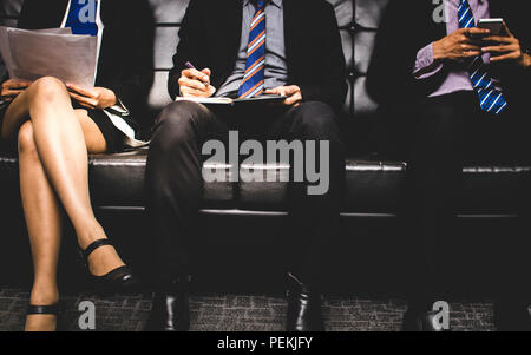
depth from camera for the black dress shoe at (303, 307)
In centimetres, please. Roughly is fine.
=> About 108 centimetres
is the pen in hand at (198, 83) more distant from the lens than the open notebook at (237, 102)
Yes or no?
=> Yes
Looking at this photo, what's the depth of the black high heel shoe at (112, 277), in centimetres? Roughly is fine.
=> About 101 centimetres
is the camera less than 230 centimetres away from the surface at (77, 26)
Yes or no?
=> Yes
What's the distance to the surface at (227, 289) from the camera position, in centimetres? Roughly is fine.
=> About 136 centimetres
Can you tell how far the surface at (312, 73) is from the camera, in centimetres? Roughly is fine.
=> About 150 centimetres
